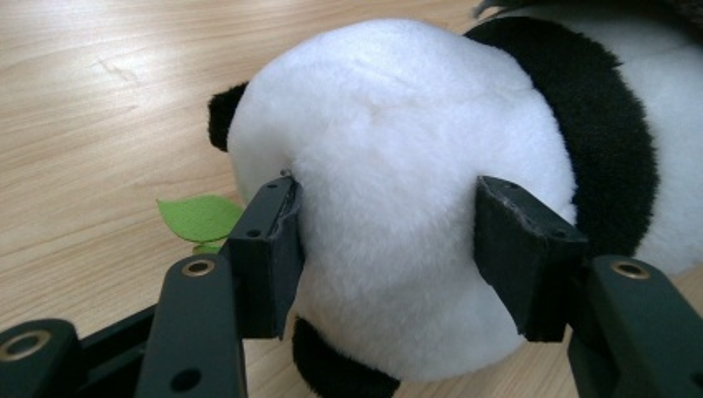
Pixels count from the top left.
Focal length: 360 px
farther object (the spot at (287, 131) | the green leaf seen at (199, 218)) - The green leaf seen at (199, 218)
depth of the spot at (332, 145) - 0.085 metres
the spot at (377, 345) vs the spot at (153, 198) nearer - The spot at (377, 345)
